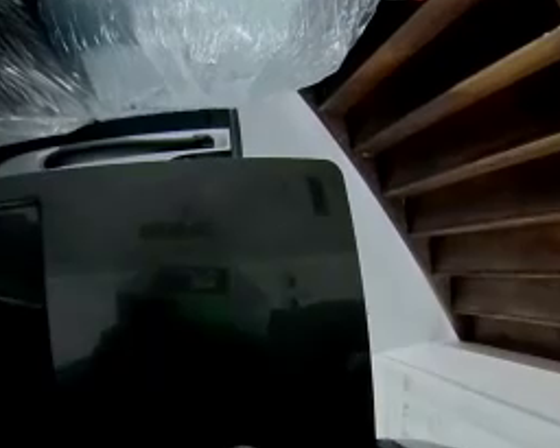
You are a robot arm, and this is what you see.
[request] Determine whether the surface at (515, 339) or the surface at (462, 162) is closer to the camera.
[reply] the surface at (462, 162)
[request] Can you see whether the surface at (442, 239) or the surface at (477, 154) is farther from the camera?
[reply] the surface at (442, 239)
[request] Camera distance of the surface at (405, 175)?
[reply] approx. 1.63 m
